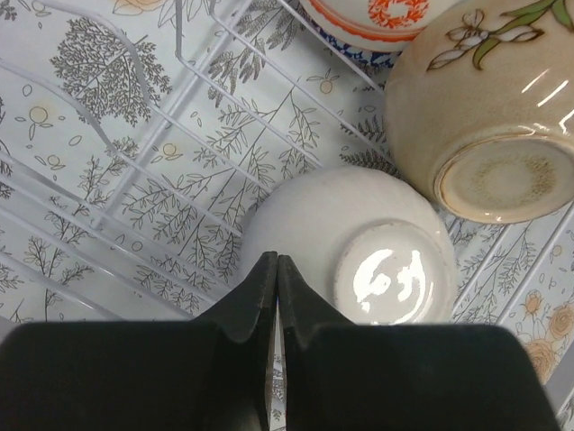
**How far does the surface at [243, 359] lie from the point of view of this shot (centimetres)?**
4.5 cm

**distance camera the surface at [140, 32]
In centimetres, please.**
20.1 cm

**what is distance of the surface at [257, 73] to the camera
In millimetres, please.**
219 mm

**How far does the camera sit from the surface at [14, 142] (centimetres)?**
19.2 cm

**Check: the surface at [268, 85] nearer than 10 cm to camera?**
no

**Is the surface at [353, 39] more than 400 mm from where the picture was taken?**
no

